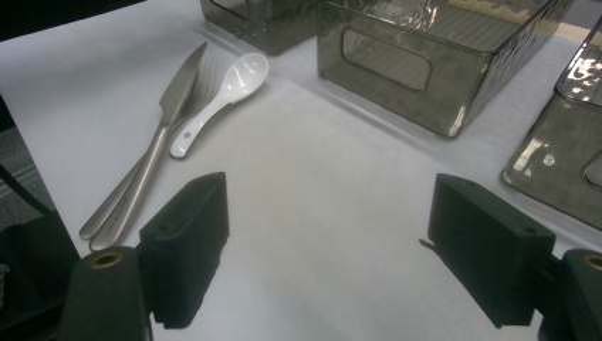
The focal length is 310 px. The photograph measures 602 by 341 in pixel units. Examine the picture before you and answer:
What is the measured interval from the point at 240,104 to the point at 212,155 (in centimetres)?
6.8

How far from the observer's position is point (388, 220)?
8.05 inches

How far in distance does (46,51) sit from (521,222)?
0.492 m

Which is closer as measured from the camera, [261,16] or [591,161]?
[591,161]

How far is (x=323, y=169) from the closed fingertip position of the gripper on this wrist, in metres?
0.123

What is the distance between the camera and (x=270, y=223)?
8.12 inches

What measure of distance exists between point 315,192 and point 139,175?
133 millimetres

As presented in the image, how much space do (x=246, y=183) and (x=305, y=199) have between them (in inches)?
1.83

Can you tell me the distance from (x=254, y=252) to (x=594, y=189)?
204mm

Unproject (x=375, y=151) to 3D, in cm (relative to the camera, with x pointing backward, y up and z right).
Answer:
(-24.6, 1.5, 6.0)

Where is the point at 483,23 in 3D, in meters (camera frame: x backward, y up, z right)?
(-0.380, 0.183, 0.227)

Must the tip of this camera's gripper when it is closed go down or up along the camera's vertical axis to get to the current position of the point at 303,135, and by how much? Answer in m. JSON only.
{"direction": "up", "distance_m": 0.036}

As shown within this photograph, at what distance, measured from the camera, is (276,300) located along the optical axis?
6.84 inches

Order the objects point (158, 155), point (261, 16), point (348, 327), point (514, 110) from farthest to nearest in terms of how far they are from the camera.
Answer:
point (261, 16), point (514, 110), point (158, 155), point (348, 327)

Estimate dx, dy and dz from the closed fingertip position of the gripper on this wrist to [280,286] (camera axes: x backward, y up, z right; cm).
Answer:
(-6.6, -6.0, -2.0)

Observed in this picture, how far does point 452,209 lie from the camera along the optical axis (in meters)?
0.089

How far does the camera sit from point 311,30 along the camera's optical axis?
0.365 metres

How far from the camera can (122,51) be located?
0.365 metres

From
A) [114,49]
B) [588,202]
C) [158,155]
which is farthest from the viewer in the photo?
[114,49]

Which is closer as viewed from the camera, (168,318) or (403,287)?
(168,318)

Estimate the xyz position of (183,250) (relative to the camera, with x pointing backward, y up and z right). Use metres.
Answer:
(-0.067, -0.017, -0.025)

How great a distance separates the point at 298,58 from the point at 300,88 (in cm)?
5.7

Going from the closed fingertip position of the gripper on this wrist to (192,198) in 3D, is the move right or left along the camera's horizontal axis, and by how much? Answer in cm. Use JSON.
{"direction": "left", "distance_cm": 3.7}

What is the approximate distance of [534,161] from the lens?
194 mm

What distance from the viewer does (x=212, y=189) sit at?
86 mm

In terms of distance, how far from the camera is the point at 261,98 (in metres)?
0.297

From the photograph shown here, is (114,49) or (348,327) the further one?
(114,49)
